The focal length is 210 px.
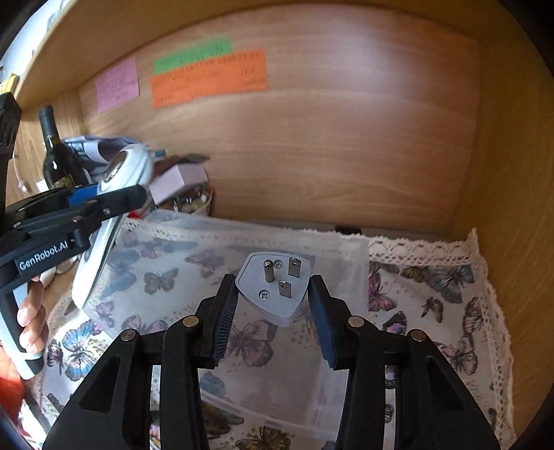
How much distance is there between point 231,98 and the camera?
259 mm

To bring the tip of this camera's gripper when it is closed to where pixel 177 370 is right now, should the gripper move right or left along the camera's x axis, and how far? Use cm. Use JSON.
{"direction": "left", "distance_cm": 3.0}

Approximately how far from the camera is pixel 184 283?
0.794 ft

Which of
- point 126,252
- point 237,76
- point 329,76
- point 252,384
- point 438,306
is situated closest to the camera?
point 252,384

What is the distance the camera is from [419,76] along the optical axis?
16.9 cm

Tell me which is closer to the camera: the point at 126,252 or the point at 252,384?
the point at 252,384

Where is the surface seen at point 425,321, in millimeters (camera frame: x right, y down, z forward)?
(162, 98, 168)

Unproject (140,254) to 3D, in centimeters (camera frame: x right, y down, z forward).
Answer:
(-19.8, 3.7, 27.8)

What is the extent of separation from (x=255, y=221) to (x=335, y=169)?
0.16 metres

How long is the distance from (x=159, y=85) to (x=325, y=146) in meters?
0.29

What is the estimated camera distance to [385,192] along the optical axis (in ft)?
0.94

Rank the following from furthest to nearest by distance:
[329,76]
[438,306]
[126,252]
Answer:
[126,252] → [329,76] → [438,306]

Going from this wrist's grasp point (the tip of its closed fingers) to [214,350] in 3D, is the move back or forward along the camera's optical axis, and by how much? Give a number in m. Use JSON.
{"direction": "back", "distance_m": 0.065}

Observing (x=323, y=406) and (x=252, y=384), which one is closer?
(x=323, y=406)

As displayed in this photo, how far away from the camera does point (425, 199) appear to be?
269 millimetres

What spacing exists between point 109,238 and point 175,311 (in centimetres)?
12.0

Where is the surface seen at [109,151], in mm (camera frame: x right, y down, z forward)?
(-268, -130, 260)

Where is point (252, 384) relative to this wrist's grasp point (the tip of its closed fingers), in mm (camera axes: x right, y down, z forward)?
(-18, 96, 19)

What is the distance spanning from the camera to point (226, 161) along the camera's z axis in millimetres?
322

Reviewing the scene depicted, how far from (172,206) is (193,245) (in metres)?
0.07

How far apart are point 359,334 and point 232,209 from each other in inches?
13.02

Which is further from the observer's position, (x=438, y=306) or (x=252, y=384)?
(x=438, y=306)

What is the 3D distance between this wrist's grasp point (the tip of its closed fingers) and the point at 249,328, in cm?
9.0

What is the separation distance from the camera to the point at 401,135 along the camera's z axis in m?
0.23

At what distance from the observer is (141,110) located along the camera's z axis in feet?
0.95

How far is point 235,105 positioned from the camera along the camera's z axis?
10.42 inches

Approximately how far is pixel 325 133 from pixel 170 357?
0.29 metres
